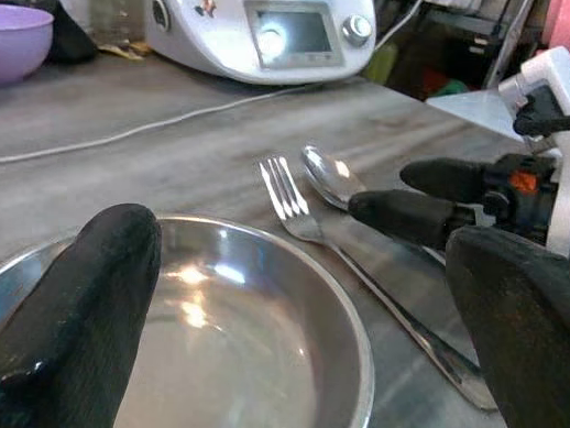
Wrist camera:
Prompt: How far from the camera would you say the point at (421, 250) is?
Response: 29.1 cm

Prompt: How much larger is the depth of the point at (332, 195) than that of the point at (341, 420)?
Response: 16.9 cm

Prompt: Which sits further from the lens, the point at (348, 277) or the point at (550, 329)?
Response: the point at (348, 277)

